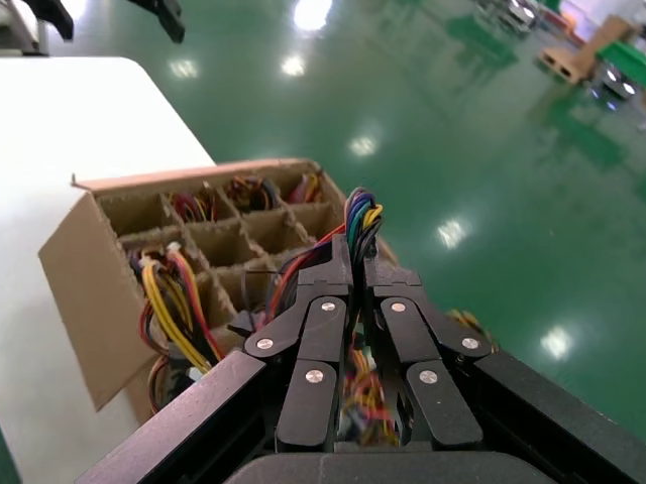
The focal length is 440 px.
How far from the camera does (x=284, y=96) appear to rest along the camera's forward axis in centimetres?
281.0

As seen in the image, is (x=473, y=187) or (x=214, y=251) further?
(x=473, y=187)

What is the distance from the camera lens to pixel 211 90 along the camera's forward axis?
8.495ft

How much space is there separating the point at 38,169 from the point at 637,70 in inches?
224.43

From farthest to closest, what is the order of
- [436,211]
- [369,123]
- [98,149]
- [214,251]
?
[369,123] → [436,211] → [98,149] → [214,251]

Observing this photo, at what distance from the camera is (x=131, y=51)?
2558mm

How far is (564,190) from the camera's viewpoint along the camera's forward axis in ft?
10.444

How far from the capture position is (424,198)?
8.370 ft

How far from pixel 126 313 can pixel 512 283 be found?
2.149 m

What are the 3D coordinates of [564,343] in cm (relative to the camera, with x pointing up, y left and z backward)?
(-48.8, -116.0, -209.2)

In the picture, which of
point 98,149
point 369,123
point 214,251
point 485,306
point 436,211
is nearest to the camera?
point 214,251

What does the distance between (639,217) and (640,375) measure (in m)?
1.694

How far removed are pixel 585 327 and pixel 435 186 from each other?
1.114 metres

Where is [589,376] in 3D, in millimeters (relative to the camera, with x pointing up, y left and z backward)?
(-620, -1226, -1994)

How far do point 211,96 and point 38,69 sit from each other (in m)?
1.507

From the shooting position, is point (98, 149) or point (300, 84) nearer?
point (98, 149)

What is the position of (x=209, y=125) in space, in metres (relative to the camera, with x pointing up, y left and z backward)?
(0.626, 0.611, -2.371)

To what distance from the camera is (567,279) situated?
8.040 ft

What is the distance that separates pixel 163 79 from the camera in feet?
8.177

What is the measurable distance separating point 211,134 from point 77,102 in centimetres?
127.3

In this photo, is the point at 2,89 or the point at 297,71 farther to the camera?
the point at 297,71

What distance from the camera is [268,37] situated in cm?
325.2

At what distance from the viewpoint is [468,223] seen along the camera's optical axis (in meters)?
2.518
